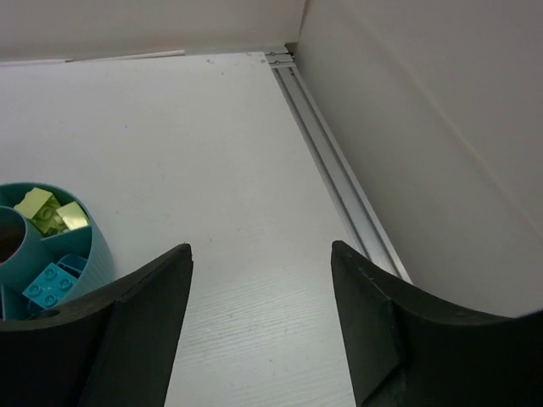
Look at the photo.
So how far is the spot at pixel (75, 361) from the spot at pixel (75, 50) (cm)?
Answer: Just about 68.8 centimetres.
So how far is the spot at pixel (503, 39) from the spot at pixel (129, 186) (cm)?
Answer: Just about 44.3 centimetres.
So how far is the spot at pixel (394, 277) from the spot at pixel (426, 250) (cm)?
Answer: Just about 37.4 centimetres.
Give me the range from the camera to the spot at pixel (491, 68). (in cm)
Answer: Approximately 31.3 centimetres.
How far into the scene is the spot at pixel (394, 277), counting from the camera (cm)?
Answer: Looks like 9.9 centimetres.
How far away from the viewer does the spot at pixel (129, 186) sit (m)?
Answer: 0.445 metres from the camera.
